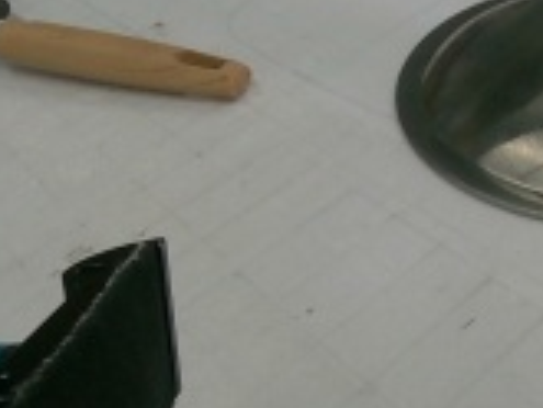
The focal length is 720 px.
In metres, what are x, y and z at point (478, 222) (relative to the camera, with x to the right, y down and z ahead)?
(0.063, 0.005, 0.211)

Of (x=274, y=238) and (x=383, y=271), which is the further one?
(x=274, y=238)

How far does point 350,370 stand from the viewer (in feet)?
0.600

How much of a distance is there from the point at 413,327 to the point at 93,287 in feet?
0.387

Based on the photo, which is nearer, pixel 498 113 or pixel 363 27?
pixel 498 113

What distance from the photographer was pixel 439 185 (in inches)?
8.94

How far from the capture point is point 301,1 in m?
0.338

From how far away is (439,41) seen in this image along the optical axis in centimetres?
28.6

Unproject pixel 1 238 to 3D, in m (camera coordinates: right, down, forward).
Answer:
(-0.089, 0.012, 0.254)

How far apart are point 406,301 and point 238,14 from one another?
0.190 m

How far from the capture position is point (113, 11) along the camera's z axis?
1.205 ft

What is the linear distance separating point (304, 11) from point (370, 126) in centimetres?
9.7

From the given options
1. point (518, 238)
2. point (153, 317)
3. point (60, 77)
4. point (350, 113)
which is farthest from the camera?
point (60, 77)

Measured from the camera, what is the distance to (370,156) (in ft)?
0.806

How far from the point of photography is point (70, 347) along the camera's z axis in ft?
0.256

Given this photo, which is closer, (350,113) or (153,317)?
(153,317)

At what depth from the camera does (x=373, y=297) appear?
19.9cm

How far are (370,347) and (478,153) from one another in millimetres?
80

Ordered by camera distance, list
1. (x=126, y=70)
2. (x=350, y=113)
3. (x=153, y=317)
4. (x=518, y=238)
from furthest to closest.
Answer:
(x=126, y=70), (x=350, y=113), (x=518, y=238), (x=153, y=317)

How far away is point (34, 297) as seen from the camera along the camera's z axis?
229 mm

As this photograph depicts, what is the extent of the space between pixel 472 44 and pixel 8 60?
0.197m

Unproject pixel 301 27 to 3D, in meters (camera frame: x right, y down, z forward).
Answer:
(0.014, -0.077, 0.320)

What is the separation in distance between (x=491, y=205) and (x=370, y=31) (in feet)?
0.395
